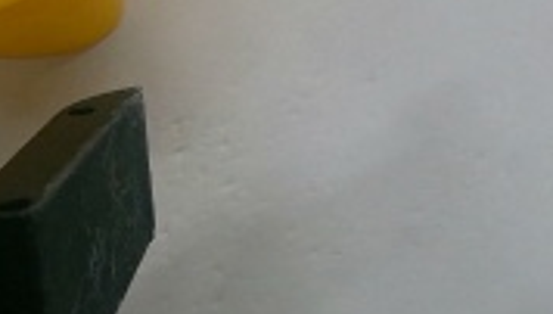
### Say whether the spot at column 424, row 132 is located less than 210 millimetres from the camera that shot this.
yes

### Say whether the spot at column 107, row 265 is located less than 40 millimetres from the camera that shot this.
no

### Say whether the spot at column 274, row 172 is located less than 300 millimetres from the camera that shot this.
yes

